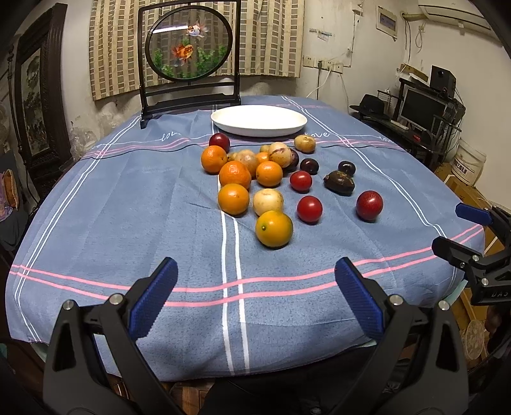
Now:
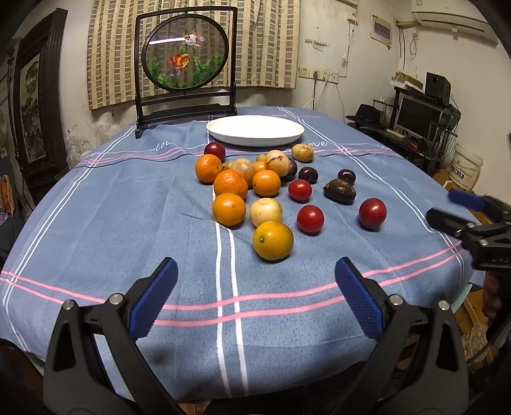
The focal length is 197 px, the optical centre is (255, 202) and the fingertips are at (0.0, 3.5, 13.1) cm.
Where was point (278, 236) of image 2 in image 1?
[279, 225]
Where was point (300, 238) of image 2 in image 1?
[300, 226]
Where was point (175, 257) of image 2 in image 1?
[184, 244]
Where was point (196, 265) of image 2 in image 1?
[204, 252]
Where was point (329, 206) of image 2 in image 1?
[328, 197]
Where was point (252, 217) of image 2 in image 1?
[255, 206]
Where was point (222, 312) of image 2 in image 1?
[227, 293]
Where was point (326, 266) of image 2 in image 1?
[322, 254]
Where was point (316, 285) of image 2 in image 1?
[312, 271]
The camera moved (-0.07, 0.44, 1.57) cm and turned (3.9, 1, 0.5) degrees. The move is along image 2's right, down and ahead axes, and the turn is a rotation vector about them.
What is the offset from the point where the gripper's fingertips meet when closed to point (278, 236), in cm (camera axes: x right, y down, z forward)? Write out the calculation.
In image 1: (279, 225)
Lens distortion: small
With the camera's turn undone = (279, 225) rotated by (-3.9, -1, -0.5) degrees = (276, 238)
Parallax in x = 276 - 278 = -2 px, too small to triangulate
Estimated depth: about 16.8 cm
Right of the camera = (x - centre x) * depth / focal length = (278 - 255) * 16.8 / 197 = 2.0 cm
Down from the camera = (y - centre y) * depth / focal length = (236 - 202) * 16.8 / 197 = 2.9 cm
From the fingertips = (right, down, depth) - fingertips = (2.0, 2.9, 16.8) - (0.0, 3.5, 13.1) = (2.0, -0.6, 3.7) cm
Is that point where the fingertips would close? no
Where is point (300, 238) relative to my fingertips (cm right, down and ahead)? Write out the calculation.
In image 1: (300, 226)
Lens distortion: small
With the camera's turn undone = (300, 226) rotated by (-3.9, -1, -0.5) degrees = (297, 239)
Parallax in x = 297 - 300 = -3 px, too small to triangulate
Estimated depth: about 20.8 cm
Right of the camera: about 4.9 cm
Down from the camera: about 3.9 cm
From the fingertips = (right, down, depth) - fingertips = (4.9, 3.9, 20.8) - (0.0, 3.5, 13.1) = (4.9, 0.4, 7.7) cm
Is that point where the fingertips would close? no
